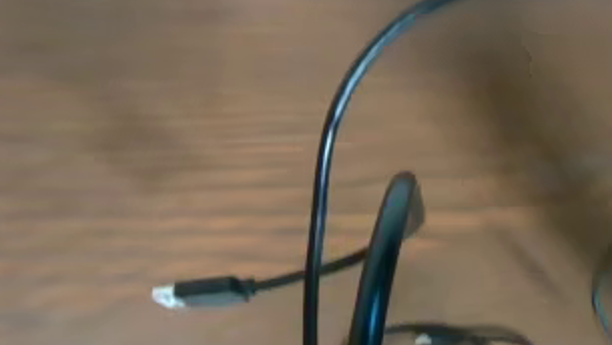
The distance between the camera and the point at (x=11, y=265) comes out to 35.6 centimetres.
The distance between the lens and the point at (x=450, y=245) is 46.8 centimetres.
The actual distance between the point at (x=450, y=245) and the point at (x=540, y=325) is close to 10.0 centimetres.
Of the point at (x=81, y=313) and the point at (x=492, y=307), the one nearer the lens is the point at (x=81, y=313).
